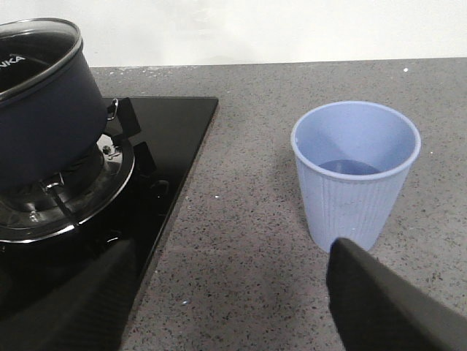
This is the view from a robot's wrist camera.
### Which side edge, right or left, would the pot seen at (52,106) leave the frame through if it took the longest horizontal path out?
Right

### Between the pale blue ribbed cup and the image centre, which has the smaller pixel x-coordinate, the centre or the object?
The centre

